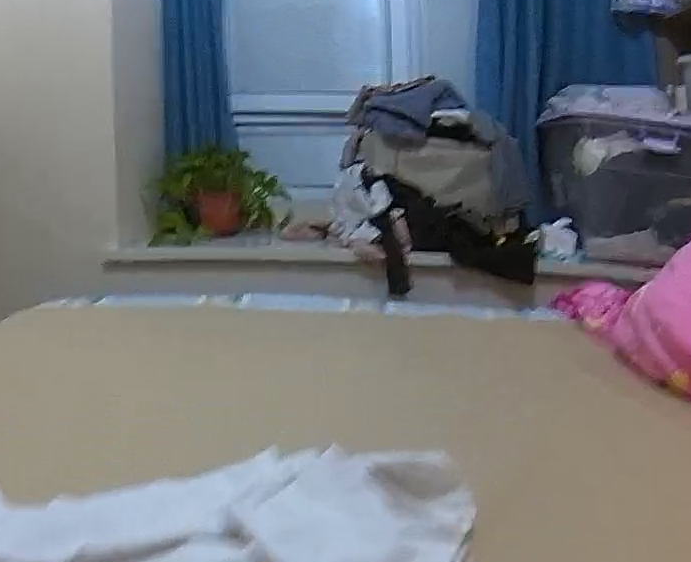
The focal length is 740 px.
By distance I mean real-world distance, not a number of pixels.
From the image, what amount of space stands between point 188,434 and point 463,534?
0.390 m

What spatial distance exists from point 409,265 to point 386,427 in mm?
1392

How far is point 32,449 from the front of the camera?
2.689 feet

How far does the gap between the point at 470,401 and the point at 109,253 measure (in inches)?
64.23

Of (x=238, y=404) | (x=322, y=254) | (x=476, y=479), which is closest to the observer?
(x=476, y=479)

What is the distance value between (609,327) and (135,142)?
1731 millimetres

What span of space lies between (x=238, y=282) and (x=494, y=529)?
1.769m

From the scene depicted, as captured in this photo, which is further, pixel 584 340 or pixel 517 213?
pixel 517 213

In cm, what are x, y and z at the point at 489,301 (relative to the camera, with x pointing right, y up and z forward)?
(43.1, -5.1, 224.5)

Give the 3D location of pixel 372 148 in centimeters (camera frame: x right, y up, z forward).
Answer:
(9.9, 45.8, 258.0)

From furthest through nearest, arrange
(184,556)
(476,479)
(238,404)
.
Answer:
(238,404) > (476,479) > (184,556)

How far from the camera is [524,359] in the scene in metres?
1.333

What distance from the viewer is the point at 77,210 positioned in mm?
2363

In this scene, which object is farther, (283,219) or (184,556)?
(283,219)

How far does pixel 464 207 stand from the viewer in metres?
2.451

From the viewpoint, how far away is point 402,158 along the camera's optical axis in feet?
8.269

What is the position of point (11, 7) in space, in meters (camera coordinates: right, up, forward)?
(-1.077, 0.987, 2.292)

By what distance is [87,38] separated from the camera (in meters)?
2.300

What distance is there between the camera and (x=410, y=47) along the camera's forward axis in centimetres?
304.1

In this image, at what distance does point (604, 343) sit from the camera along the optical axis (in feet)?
4.972

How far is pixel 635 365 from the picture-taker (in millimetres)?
1320

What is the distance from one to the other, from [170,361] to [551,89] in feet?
7.309
